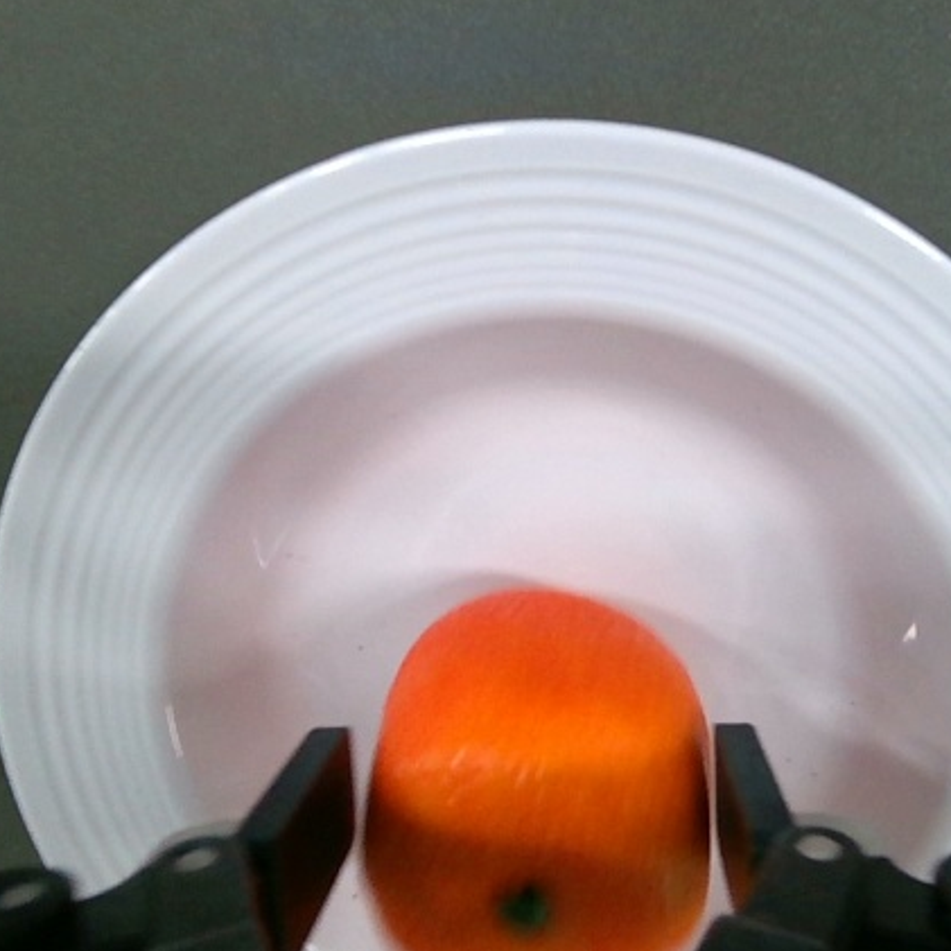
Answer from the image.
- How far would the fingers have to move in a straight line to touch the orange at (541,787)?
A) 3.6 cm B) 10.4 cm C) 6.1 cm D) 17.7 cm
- A) 3.6 cm
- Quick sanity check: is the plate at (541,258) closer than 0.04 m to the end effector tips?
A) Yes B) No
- B) No
